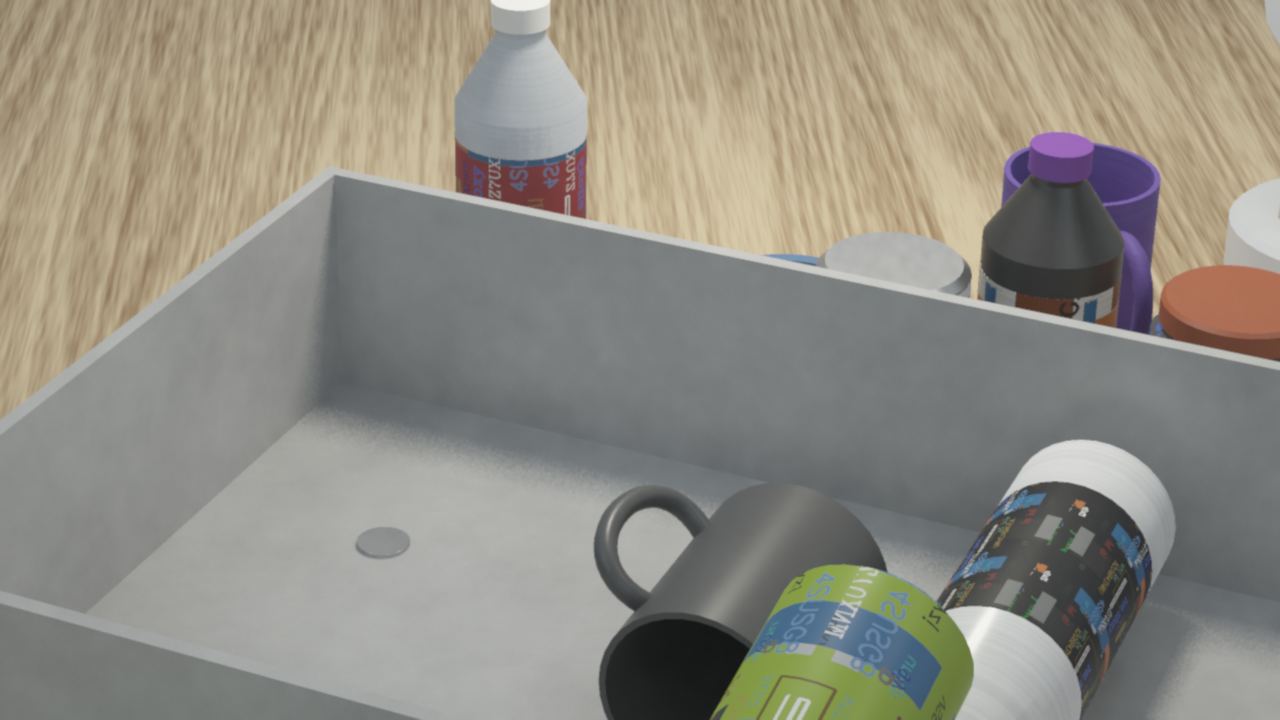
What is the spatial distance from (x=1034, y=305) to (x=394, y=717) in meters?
0.472

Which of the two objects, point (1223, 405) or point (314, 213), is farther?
point (314, 213)

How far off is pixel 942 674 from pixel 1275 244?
0.592m

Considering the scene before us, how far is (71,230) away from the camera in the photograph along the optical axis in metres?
1.671

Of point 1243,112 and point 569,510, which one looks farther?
point 1243,112

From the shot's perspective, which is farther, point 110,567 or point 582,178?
point 582,178

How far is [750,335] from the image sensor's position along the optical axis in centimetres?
139.9

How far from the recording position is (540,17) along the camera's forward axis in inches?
58.67

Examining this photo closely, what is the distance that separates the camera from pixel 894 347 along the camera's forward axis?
1.370 m

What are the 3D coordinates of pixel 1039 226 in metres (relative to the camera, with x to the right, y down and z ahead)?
(0.189, -0.063, 1.400)

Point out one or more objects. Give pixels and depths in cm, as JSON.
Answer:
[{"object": "coin", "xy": [383, 542], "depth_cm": 137.4}]

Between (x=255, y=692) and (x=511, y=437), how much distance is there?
1.320 ft

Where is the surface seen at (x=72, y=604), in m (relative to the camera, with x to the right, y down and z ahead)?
(-0.251, 0.108, 1.308)

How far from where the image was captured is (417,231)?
4.763 feet

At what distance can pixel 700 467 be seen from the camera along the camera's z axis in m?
1.443

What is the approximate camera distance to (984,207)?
1718 millimetres

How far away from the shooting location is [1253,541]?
133.7 centimetres

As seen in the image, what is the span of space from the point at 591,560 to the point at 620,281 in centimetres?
14.0
